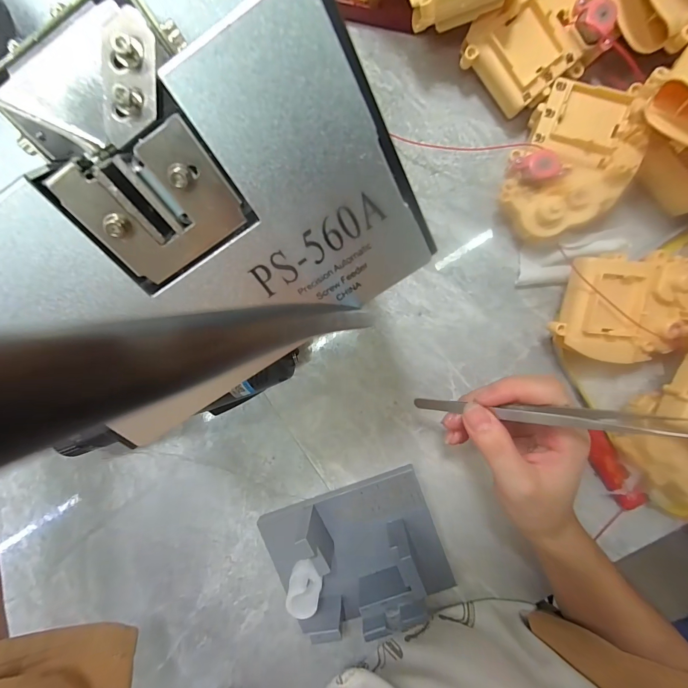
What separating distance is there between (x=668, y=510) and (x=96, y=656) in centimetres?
42.4

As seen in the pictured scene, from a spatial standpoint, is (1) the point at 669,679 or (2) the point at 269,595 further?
(2) the point at 269,595

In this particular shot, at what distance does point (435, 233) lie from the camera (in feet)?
0.85

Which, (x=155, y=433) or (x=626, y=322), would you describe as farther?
(x=155, y=433)

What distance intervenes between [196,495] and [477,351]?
0.878 ft

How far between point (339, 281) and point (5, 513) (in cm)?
39.5

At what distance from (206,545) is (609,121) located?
1.452 feet

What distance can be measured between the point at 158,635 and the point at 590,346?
43.4 centimetres

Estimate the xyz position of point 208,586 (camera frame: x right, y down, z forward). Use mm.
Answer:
(-121, 215, 295)

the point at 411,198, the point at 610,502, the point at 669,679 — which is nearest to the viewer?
the point at 411,198

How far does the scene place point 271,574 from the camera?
11.58 inches

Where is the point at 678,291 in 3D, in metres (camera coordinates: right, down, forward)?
(0.218, -0.034, 0.217)

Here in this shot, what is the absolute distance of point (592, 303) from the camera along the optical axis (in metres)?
0.22

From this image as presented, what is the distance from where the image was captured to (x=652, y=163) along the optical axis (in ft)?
0.75

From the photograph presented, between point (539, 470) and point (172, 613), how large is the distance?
13.13 inches

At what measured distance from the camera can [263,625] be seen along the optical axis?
29.6 cm

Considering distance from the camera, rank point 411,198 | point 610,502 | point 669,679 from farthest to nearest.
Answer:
point 610,502 → point 669,679 → point 411,198

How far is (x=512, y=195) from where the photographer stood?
0.23 m

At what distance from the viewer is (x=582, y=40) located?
215 millimetres

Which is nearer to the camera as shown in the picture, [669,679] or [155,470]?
[669,679]

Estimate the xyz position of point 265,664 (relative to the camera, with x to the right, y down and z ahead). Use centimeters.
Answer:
(-7.2, 29.1, 30.2)

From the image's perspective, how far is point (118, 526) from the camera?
29.4cm

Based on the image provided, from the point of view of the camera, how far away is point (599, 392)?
0.26 meters
